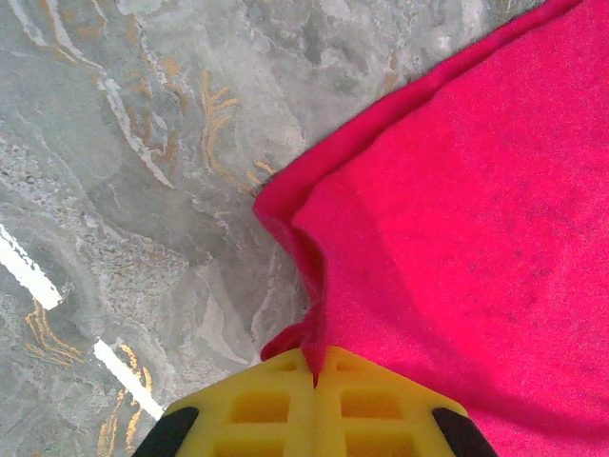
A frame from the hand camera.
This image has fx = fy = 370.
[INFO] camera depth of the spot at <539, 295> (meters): 0.21
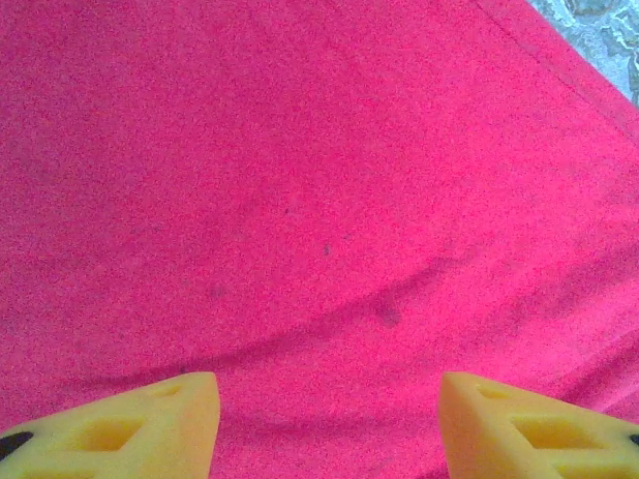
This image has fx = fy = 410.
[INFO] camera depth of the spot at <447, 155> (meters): 0.20
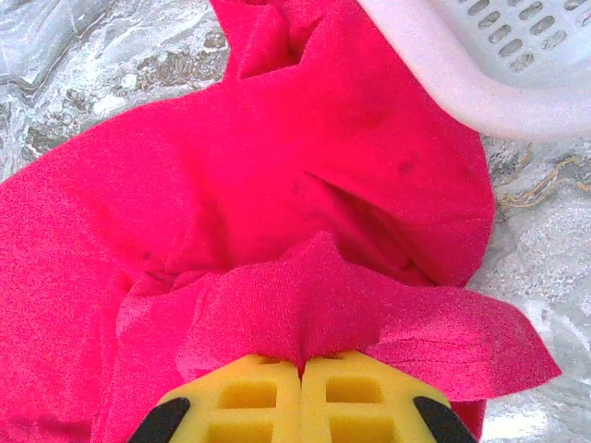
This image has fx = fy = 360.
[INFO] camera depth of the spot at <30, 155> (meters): 0.36
